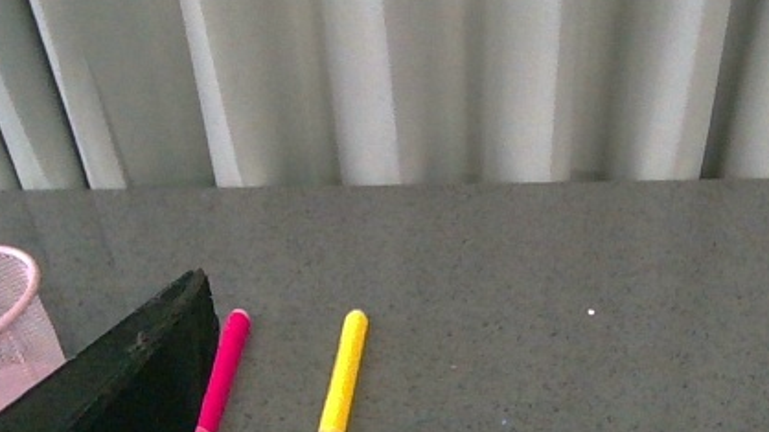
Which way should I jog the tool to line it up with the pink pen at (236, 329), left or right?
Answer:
Aligning the TCP with the pink pen at (236, 329) requires a shift to the left.
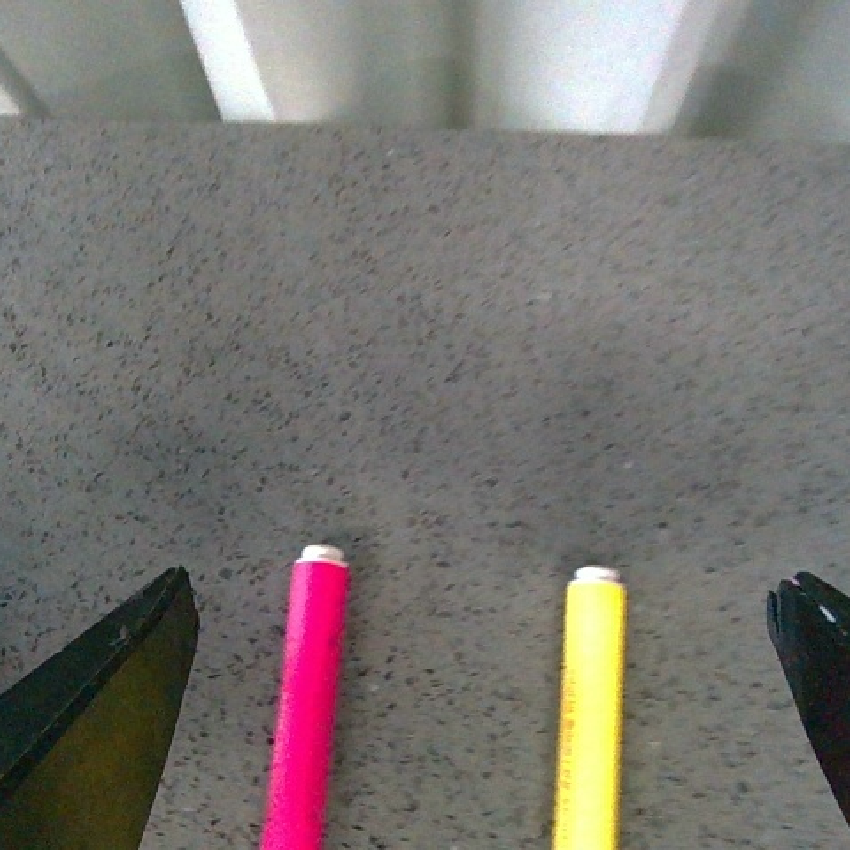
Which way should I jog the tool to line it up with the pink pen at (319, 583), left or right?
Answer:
Aligning the TCP with the pink pen at (319, 583) requires a shift to the left.
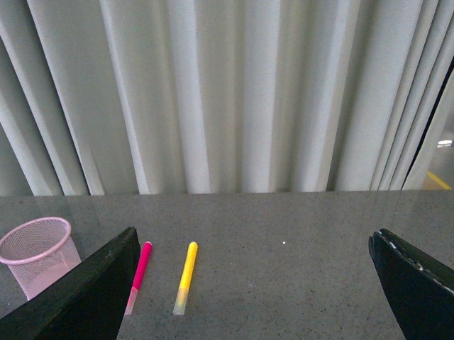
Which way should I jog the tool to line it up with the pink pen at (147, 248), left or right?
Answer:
Aligning the TCP with the pink pen at (147, 248) requires a shift to the left.
